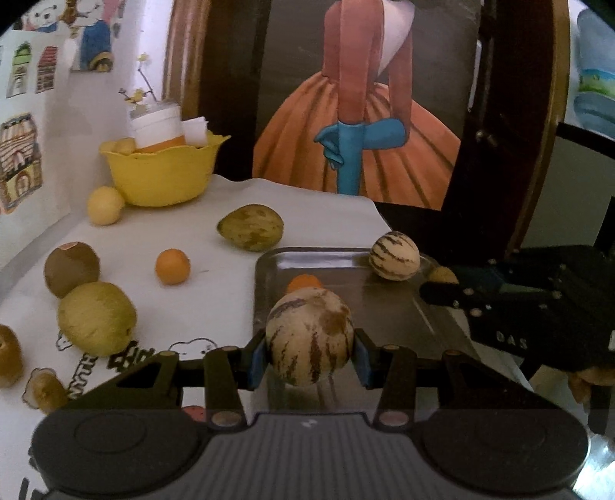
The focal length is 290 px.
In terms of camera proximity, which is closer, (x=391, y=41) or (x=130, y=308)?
(x=130, y=308)

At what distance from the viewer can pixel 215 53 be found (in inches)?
20.94

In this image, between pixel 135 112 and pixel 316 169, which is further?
pixel 316 169

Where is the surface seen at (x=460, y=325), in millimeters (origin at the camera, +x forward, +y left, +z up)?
(240, -143, -56)

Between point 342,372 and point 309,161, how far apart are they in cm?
65.4

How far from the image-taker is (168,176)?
349 millimetres

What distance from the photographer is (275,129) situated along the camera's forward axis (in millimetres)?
683

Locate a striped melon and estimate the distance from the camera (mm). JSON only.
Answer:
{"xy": [309, 339], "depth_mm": 128}

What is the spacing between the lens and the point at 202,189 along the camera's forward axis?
0.417m

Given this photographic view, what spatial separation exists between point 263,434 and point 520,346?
0.479 ft

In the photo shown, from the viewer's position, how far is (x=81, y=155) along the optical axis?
0.301 m

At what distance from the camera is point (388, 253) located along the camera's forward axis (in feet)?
0.889

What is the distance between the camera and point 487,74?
0.596m

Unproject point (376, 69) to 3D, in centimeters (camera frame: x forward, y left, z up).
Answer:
(60.4, -17.3, 51.5)

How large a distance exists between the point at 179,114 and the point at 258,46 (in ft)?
1.253

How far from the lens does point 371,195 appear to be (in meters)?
0.803

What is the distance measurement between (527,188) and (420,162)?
329mm
